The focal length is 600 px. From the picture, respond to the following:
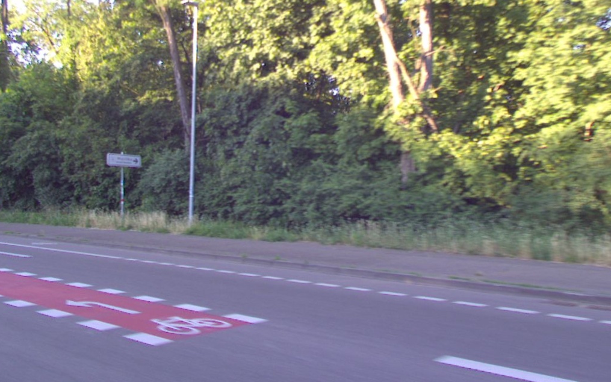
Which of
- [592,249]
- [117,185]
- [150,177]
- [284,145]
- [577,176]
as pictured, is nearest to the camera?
[592,249]

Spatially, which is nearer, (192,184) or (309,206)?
(309,206)

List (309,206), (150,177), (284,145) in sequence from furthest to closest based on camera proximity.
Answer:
(150,177), (284,145), (309,206)

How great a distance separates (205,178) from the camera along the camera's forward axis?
24.6 metres

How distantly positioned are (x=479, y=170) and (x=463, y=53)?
17.3 feet

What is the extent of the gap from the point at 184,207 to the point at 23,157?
10931mm

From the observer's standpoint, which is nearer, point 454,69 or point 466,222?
point 466,222

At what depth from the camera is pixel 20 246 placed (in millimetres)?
19651

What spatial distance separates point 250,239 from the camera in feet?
65.4

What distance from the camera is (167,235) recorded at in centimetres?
2234

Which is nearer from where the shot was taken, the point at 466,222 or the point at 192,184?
the point at 466,222

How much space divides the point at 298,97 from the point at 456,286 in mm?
13135

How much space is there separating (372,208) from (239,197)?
18.2ft

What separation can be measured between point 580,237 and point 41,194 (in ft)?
85.6

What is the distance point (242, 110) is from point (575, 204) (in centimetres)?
1288

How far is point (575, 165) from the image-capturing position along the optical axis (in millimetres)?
16826

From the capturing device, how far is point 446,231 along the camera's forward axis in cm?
1619

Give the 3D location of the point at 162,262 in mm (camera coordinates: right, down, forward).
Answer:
(-3621, 1738, 15029)

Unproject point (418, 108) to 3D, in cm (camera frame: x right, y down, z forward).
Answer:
(340, -242, 1825)

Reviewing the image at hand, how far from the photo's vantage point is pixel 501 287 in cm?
1088

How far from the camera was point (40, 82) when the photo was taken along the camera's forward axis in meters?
35.7

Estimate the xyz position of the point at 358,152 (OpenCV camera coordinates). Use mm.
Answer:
(1682, -1186, 19235)

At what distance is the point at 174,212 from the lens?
27799 millimetres
